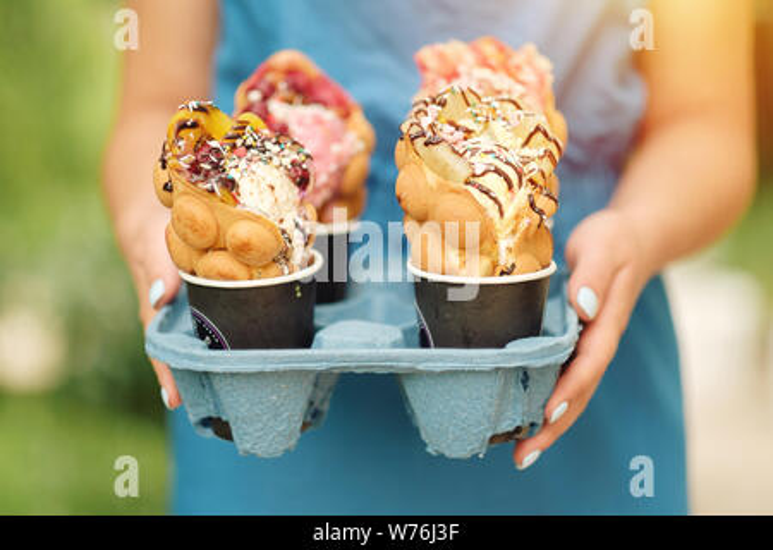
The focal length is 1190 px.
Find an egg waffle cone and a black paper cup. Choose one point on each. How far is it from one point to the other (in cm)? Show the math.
Egg waffle cone: pixel (474, 201), depth ≈ 62.1 cm
Black paper cup: pixel (480, 308), depth ≈ 64.2 cm
Difference across the image ≈ 5.6 cm
Depth difference = 64.2 - 62.1 = 2.1 cm
Straight-line distance = √(difference across the image² + depth difference²) = √(5.6² + 2.1²) = 6.0 cm
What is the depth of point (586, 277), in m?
0.684
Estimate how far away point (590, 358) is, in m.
0.676
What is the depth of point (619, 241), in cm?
71.5
